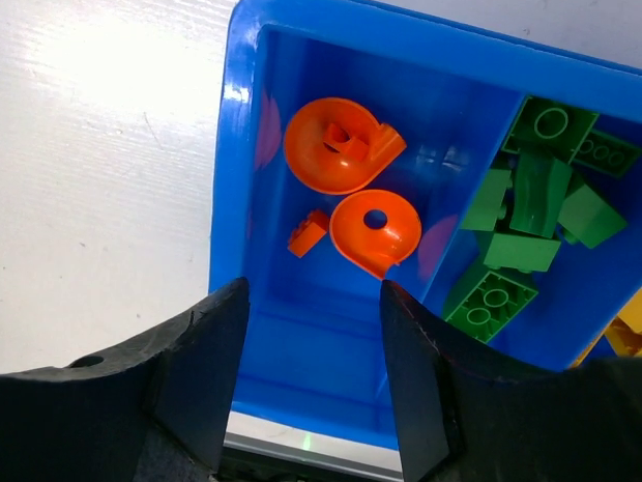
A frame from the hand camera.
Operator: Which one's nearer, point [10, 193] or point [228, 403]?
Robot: Should be point [228, 403].
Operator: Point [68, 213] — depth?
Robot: About 25.9 centimetres.
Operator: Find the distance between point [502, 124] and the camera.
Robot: 14.0 centimetres or so.
